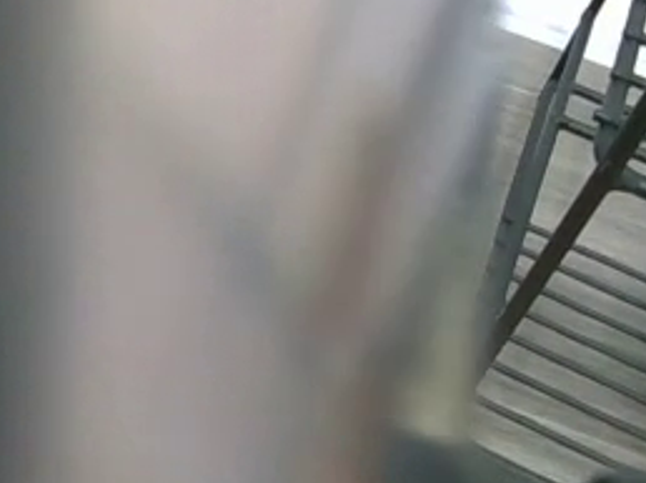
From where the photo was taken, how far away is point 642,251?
40.1 centimetres

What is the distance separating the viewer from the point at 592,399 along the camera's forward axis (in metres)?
0.354

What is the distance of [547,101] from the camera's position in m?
0.437

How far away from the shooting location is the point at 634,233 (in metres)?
0.407

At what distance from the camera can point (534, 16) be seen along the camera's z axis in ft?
1.605

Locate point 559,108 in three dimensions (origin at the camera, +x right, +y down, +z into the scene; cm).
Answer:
(9.8, -5.6, 42.6)

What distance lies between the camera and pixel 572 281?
1.261ft

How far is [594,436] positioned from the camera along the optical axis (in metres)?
0.345

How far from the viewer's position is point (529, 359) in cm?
35.9

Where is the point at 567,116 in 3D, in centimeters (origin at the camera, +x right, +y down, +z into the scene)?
(10.5, -5.5, 44.0)

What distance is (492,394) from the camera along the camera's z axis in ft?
1.134
